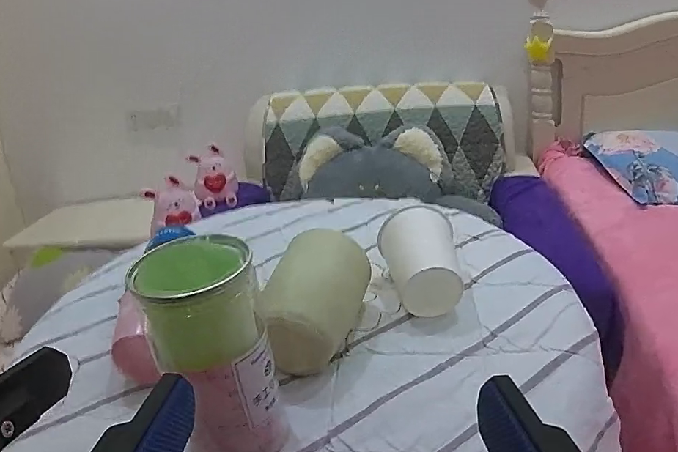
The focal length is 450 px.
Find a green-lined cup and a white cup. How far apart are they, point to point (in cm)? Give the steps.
Green-lined cup: pixel (177, 276), depth: about 23.7 cm
White cup: pixel (417, 247), depth: about 37.2 cm
Gap across the image: about 15.5 cm
Depth gap = 37.2 - 23.7 = 13.5 cm
Straight-line distance = sqrt(gap across the image^2 + depth gap^2) = sqrt(15.5^2 + 13.5^2) = 20.6 cm
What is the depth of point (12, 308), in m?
1.162
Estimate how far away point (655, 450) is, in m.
0.449
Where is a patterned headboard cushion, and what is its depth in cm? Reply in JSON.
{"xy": [462, 114], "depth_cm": 112.9}
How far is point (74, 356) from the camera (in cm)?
36.7
